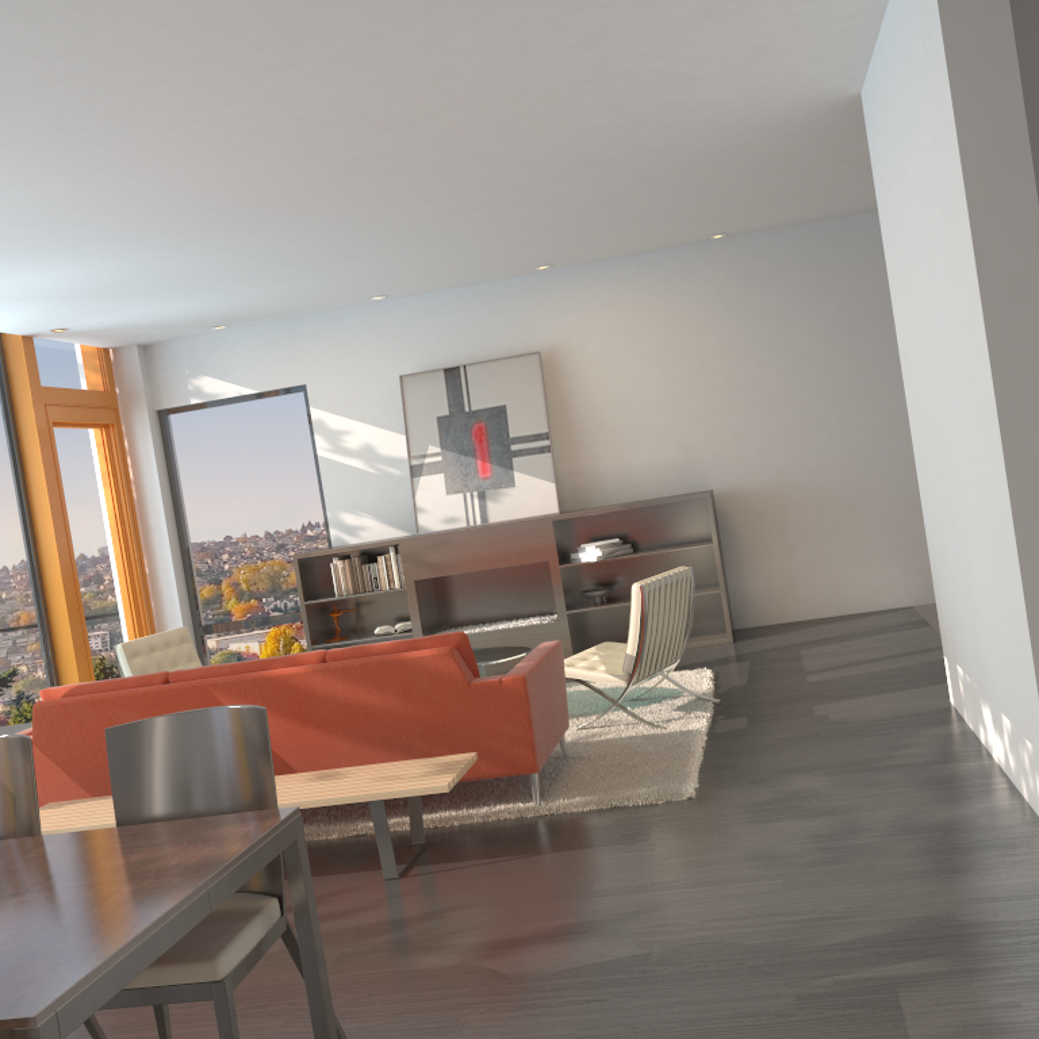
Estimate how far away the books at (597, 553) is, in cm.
947.8
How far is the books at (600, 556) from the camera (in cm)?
947.9
